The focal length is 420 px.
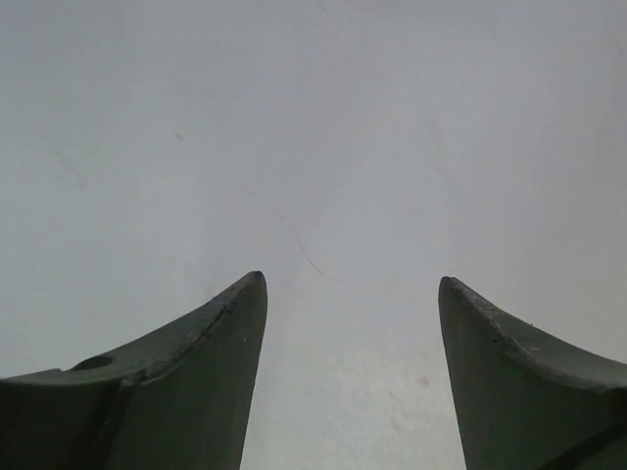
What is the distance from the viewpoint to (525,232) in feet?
0.85

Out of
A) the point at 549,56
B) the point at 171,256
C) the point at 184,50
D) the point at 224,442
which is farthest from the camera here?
the point at 171,256

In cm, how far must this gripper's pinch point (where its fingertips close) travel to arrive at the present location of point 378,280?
13.7

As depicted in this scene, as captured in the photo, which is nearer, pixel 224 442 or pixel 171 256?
pixel 224 442

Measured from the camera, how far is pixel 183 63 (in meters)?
0.26

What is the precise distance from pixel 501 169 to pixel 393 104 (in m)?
0.08

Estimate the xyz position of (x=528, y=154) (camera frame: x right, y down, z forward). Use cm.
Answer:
(13.4, -5.0, 24.8)

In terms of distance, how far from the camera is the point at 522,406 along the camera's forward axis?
0.232 feet

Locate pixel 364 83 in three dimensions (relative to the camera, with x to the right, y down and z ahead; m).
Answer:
(0.032, -0.091, 0.252)

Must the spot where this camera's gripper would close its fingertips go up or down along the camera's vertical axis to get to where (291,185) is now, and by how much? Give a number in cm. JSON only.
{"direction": "up", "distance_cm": 5.0}

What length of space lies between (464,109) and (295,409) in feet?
0.79

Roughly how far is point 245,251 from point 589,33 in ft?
0.82

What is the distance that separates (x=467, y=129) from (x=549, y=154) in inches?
2.10

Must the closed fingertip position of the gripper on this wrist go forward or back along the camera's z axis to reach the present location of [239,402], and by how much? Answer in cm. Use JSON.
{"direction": "back", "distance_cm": 2.8}

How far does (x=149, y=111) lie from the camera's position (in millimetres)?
274

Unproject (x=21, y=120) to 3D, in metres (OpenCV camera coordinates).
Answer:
(-0.185, -0.073, 0.287)

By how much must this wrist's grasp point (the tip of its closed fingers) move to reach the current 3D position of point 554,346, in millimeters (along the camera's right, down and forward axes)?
(37, 5, -67)

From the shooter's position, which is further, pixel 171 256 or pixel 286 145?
pixel 171 256

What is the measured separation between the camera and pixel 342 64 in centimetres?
25.1

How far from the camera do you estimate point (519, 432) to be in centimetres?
7.2

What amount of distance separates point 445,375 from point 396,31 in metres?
0.23

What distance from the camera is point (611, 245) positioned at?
0.25 m

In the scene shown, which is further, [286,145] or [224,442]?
[286,145]

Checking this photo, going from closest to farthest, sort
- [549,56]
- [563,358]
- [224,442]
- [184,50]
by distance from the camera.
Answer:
[563,358] → [224,442] → [549,56] → [184,50]

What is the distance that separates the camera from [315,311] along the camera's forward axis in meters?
0.29

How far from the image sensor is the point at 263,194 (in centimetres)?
27.7

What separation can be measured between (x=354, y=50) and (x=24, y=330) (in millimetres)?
305
